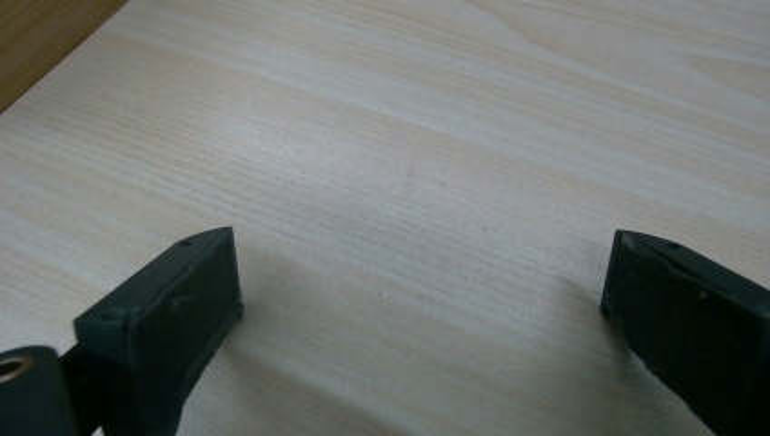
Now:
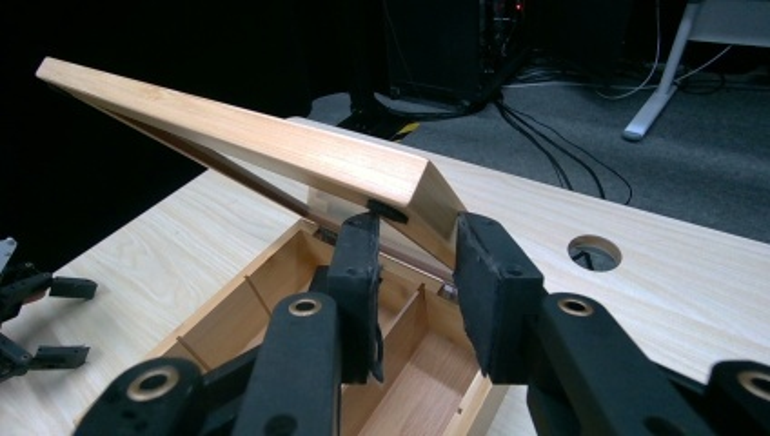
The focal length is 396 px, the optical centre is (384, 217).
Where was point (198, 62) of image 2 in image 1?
out of view
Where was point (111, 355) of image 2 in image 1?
out of view
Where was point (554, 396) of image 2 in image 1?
on the gripper
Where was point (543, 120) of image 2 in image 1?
out of view
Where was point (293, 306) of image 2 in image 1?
on the gripper
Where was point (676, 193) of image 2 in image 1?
out of view
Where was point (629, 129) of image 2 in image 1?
out of view
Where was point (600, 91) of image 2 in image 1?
out of view
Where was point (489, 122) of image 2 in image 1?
out of view
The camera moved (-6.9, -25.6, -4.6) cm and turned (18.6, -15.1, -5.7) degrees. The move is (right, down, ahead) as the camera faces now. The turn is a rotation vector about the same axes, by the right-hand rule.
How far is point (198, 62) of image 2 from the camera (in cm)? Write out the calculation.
In image 1: out of view, so can't triangulate
Estimated depth ≈ 125.9 cm
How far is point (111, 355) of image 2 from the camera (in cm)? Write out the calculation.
In image 1: out of view, so can't triangulate
Estimated depth ≈ 39.9 cm
